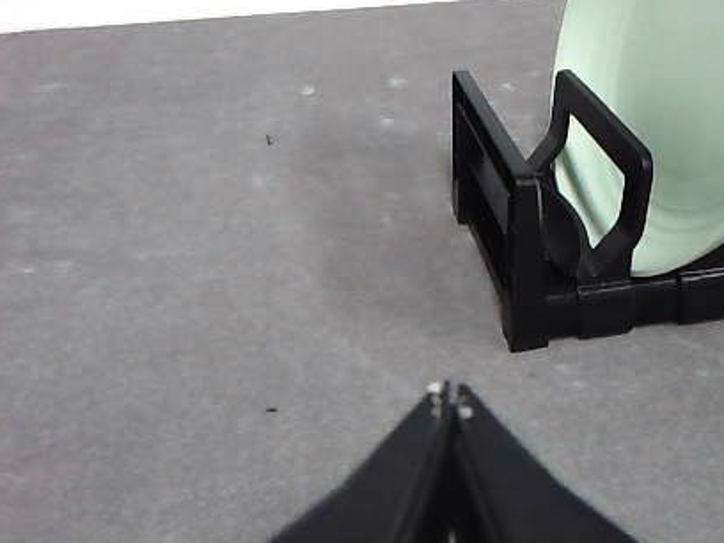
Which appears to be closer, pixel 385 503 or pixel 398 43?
pixel 385 503

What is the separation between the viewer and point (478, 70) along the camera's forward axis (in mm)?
592

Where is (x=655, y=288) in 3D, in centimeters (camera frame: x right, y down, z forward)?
(12.0, 0.7, 31.9)

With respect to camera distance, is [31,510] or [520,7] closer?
[31,510]

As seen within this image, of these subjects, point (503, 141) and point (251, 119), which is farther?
point (251, 119)

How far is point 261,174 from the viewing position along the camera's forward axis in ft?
1.548

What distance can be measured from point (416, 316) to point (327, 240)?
0.078 meters

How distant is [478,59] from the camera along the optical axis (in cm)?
60.9

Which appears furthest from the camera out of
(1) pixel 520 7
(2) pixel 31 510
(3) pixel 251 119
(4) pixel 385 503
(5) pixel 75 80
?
(1) pixel 520 7

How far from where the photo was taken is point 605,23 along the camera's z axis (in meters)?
0.393

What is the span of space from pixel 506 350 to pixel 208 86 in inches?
14.18

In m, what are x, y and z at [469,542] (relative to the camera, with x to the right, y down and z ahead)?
(0.014, 0.034, 0.102)

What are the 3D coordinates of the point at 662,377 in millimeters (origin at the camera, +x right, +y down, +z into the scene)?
(117, 41, 304)

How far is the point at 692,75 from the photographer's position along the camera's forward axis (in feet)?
1.106

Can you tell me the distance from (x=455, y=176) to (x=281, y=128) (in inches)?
6.02

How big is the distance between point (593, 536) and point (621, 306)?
25.3 cm

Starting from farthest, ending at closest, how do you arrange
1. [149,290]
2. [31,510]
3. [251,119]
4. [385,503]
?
[251,119], [149,290], [31,510], [385,503]

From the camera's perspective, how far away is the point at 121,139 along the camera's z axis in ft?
1.725

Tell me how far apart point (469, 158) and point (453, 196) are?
4.0 cm

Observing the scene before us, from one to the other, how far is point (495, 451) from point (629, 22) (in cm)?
33.6

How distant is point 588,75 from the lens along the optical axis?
1.312 ft

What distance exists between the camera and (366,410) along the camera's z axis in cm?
30.3

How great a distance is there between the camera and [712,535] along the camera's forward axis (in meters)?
0.244
